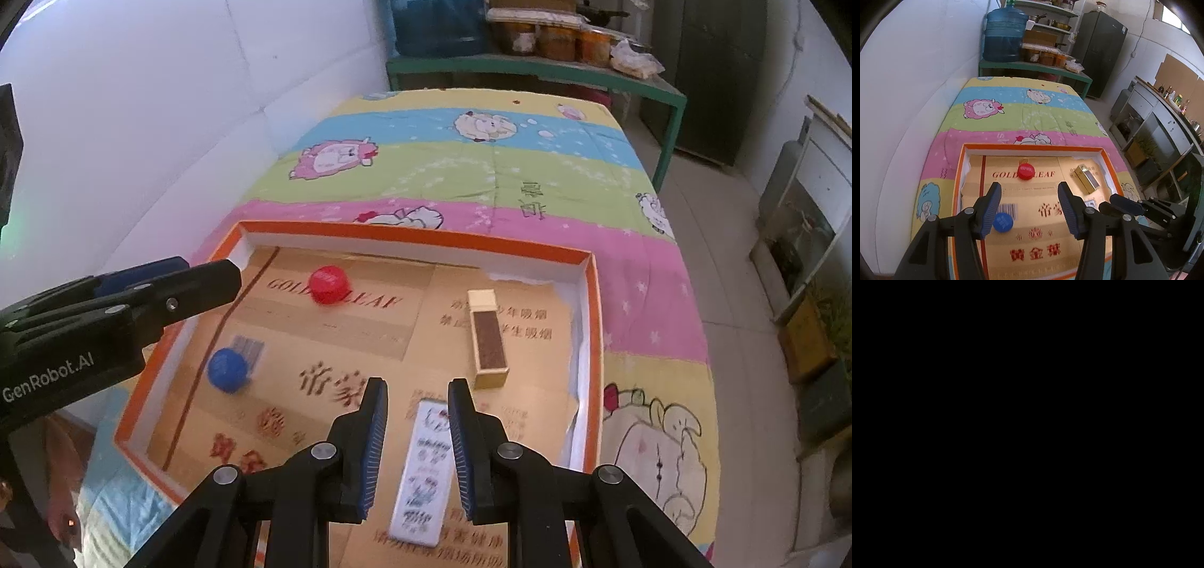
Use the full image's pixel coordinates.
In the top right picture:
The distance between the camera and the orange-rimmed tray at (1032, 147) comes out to 0.249 m.
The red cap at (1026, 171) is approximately 0.031 m in width.
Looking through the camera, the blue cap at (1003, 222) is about 0.160 m away.
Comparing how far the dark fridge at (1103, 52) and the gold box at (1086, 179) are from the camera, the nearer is the gold box.
